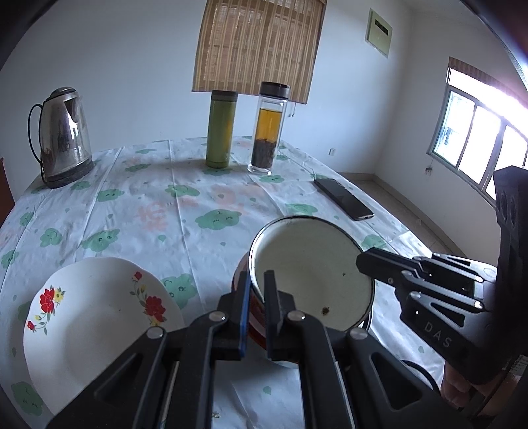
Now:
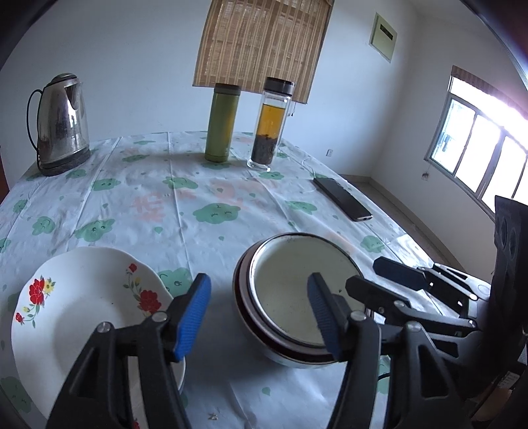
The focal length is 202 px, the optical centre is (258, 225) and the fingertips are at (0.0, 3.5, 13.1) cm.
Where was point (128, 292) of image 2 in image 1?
[135, 299]
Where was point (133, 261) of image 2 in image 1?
[138, 270]
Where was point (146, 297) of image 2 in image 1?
[151, 303]
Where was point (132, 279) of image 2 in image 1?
[138, 286]
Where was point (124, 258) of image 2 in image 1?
[130, 267]
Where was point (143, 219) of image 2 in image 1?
[147, 228]
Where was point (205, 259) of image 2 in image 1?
[207, 265]
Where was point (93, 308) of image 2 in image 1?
[101, 315]
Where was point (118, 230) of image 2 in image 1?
[123, 239]
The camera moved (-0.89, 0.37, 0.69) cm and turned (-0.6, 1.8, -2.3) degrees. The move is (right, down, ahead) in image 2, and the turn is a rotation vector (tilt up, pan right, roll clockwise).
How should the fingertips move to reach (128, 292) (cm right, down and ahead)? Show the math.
In image 1: (135, 299)
Lens distortion: too large to triangulate
Depth by eye ~ 14.5 cm
Right of the camera ~ -11.4 cm
Down from the camera ~ 5.9 cm
Offset = (right, down, depth) - fingertips = (-11.4, 5.9, 14.5) - (0.0, 3.5, 13.1) = (-11.4, 2.4, 1.4) cm
Would closing now pinch that exact spot? no
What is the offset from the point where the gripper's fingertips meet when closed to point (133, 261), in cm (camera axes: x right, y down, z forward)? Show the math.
In image 1: (138, 270)
Lens distortion: too large to triangulate
Depth by eye ~ 15.4 cm
Right of the camera ~ -11.1 cm
Down from the camera ~ 3.2 cm
Offset = (right, down, depth) - fingertips = (-11.1, 3.2, 15.4) - (0.0, 3.5, 13.1) = (-11.1, -0.3, 2.3) cm
Would closing now pinch that exact spot? no
